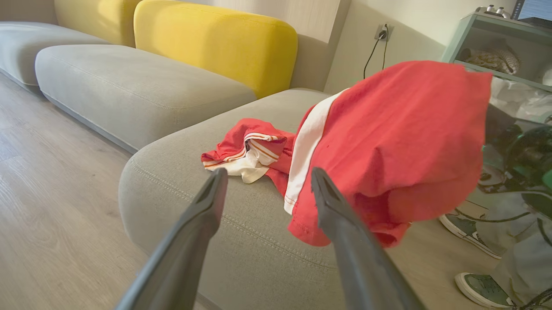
In this picture, how far from the camera is the held garment located at (401, 141)? Reply in plain English. Answer: From where the picture was taken, the held garment located at (401, 141) is about 0.135 metres away.
Estimate depth: the point at (265, 76). Reply in plain English. Answer: The distance between the camera and the point at (265, 76) comes out to 1.099 metres.
Tell me how far it is between the point at (299, 72) and the held garment located at (401, 141). Reply in plain English. Answer: Straight-line distance, the point at (299, 72) to the held garment located at (401, 141): 1.278 metres.
The point at (261, 102) vs the point at (299, 72), which is nearer the lens? Reply in plain English. Answer: The nearer to the camera, of the point at (261, 102) and the point at (299, 72), is the point at (261, 102).
What is the distance between the point at (473, 51) and the point at (265, 51), measured point to point? Reply in plain English. Answer: A straight line from the point at (473, 51) to the point at (265, 51) would be 1.029 metres long.
